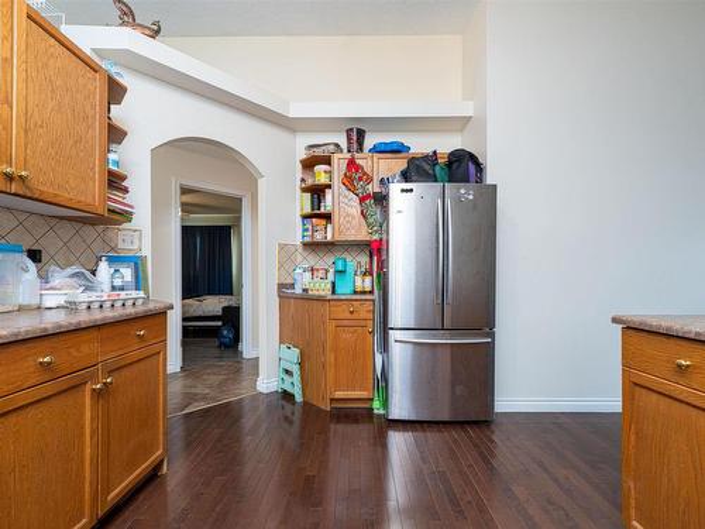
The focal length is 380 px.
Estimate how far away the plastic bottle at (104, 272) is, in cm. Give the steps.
Edges: (103, 256), (102, 292)
Actual size ≈ 18.8 cm
Size in the image = √((103 - 102)² + (292 - 256)²) = 36 px
Distance from the camera = focal length · actual size / size in the image = 380 · 18.8 / 36 = 198.4 cm
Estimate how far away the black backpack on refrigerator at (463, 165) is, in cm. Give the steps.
Edges: (447, 165), (483, 166)
Actual size ≈ 26.8 cm
Size in the image = √((483 - 447)² + (166 - 165)²) = 36 px
Distance from the camera = focal length · actual size / size in the image = 380 · 26.8 / 36 = 282.9 cm
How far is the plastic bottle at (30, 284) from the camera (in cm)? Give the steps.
Edges: (26, 255), (26, 308)
Actual size ≈ 23.1 cm
Size in the image = 308 - 255 = 53 px
Distance from the camera = focal length · actual size / size in the image = 380 · 23.1 / 53 = 165.6 cm
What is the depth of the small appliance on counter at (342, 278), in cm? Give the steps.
Edges: (343, 256), (343, 294)
Actual size ≈ 33.0 cm
Size in the image = 294 - 256 = 38 px
Distance from the camera = focal length · actual size / size in the image = 380 · 33.0 / 38 = 330.0 cm
